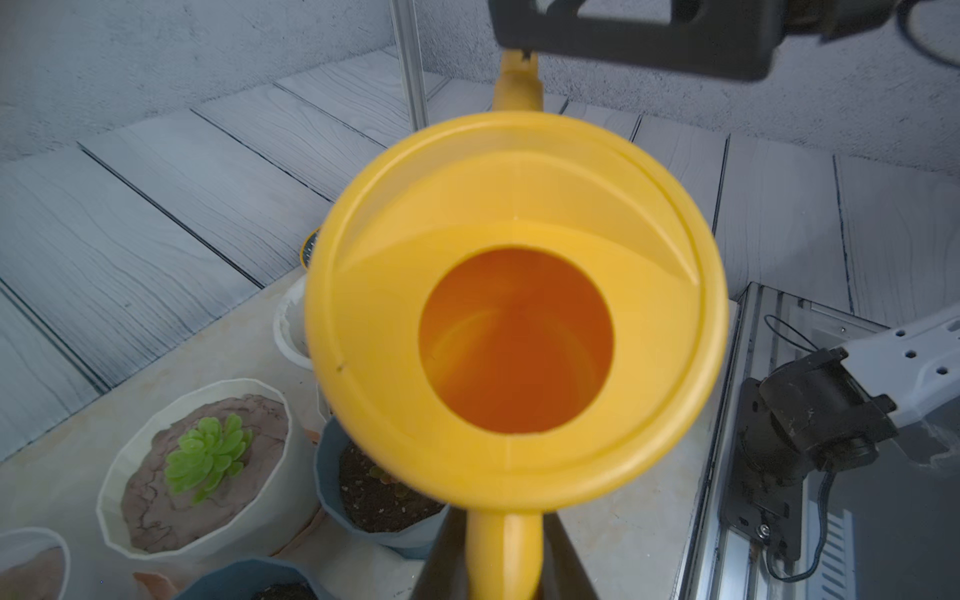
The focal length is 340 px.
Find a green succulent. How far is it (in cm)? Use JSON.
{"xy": [208, 456], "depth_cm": 26.8}
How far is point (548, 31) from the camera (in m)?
0.102
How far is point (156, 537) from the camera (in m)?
0.247
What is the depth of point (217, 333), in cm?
50.7
